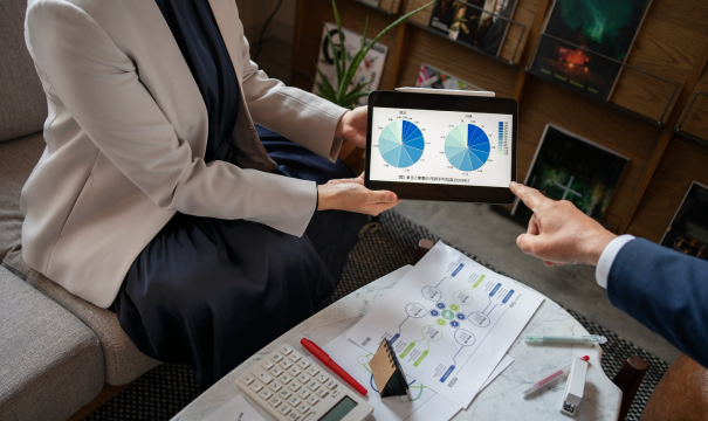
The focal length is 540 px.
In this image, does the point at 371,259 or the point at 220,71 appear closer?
the point at 220,71

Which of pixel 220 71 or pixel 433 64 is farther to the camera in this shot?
pixel 433 64

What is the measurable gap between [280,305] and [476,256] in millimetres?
1074

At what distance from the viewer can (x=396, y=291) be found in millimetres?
1230

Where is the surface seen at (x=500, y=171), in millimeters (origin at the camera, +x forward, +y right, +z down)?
(1267, 343, -92)

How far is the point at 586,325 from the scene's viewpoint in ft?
6.24

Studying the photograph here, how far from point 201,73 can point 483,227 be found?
1.48 meters

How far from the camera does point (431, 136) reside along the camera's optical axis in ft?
4.18

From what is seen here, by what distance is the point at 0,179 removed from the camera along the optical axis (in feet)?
4.81

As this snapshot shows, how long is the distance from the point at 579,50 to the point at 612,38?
11cm

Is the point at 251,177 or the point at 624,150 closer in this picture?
the point at 251,177

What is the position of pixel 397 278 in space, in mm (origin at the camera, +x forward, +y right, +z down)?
(1283, 103, 162)

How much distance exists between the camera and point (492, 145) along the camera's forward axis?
127 centimetres

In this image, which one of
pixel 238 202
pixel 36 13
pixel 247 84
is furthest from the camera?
pixel 247 84

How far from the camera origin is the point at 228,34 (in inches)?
48.9

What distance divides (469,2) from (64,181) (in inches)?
61.1

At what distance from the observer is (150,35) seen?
105 centimetres

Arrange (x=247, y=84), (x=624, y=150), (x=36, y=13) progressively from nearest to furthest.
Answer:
(x=36, y=13) < (x=247, y=84) < (x=624, y=150)

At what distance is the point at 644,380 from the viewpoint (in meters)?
1.74

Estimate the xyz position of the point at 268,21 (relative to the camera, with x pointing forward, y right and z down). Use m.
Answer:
(2.64, -0.42, -0.92)

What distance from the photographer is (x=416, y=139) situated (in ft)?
4.19

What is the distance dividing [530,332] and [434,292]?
224 mm

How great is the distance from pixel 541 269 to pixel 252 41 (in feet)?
5.73
